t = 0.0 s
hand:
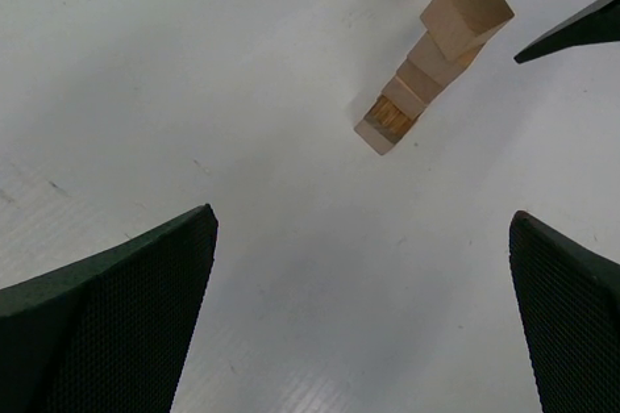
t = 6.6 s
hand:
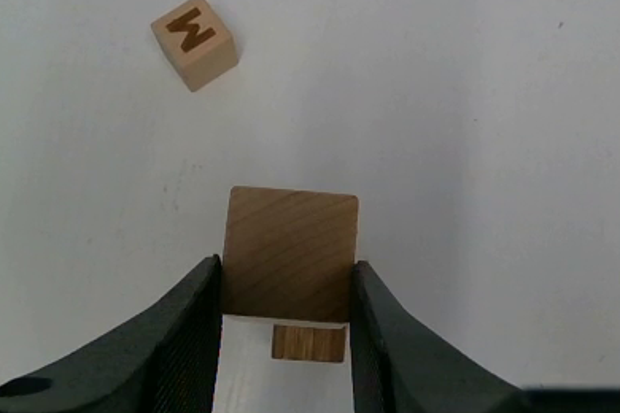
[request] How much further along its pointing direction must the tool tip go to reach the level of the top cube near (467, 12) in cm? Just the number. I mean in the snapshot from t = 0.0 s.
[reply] 13.4
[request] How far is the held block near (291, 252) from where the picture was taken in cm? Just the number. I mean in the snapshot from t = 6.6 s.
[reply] 14.0
